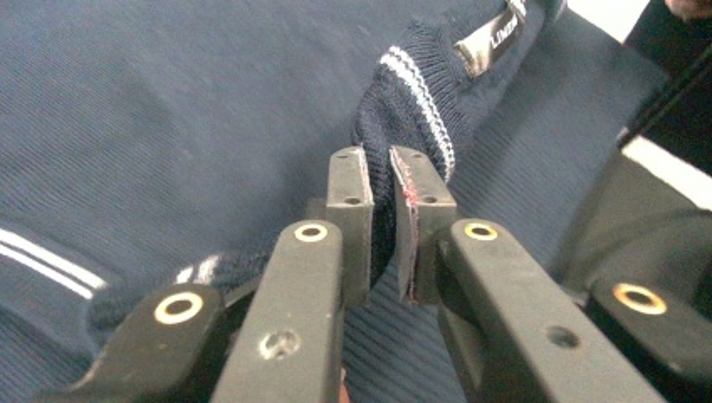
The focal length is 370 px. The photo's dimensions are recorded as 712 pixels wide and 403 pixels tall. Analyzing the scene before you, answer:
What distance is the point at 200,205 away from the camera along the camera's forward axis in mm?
154

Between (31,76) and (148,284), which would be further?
(31,76)

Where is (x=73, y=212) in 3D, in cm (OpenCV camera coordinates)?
(-11.2, 0.4, 14.3)

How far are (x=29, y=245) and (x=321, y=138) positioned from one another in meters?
0.124

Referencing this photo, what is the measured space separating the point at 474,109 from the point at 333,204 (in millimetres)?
101

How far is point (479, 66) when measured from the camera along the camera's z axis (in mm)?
161

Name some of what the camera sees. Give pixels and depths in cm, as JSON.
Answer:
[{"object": "ribbed navy knit", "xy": [382, 158], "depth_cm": 12.1}, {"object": "woven label", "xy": [491, 39], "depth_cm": 16.6}]

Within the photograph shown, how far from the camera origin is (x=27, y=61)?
17.8 centimetres

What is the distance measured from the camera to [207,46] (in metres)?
0.206

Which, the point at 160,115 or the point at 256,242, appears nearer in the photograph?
the point at 256,242

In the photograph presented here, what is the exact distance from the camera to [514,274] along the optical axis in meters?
0.066

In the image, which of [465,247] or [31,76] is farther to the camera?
[31,76]

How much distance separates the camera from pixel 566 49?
0.226 metres

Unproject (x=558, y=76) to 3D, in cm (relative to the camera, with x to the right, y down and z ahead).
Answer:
(12.2, -7.6, 21.8)

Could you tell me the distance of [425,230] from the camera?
0.288ft

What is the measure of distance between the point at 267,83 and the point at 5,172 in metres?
0.119

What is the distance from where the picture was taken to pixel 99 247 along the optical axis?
0.137 metres

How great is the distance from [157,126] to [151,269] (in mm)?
73
